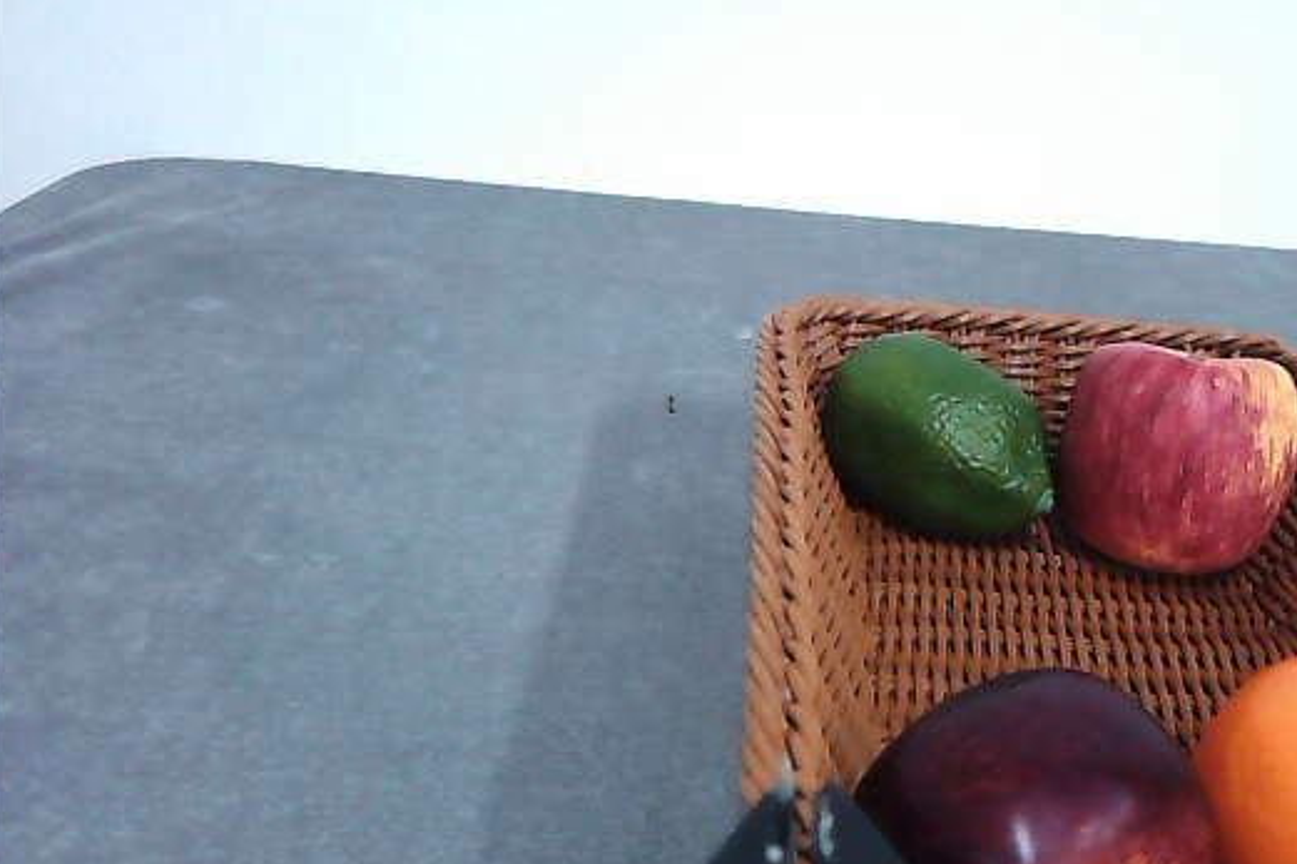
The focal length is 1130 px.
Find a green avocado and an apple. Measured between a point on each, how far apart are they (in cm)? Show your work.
Green avocado: at (934, 439), depth ≈ 34.8 cm
Apple: at (1176, 446), depth ≈ 33.0 cm
Offset across the image ≈ 6.8 cm
Depth offset = 34.8 - 33.0 = 1.8 cm
Straight-line distance = √(offset across the image² + depth offset²) = √(6.8² + 1.8²) = 7.0 cm
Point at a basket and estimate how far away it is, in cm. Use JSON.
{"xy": [872, 621], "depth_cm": 33.4}
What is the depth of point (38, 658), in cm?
30.4
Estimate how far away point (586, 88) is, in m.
0.655
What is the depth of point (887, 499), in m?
0.367
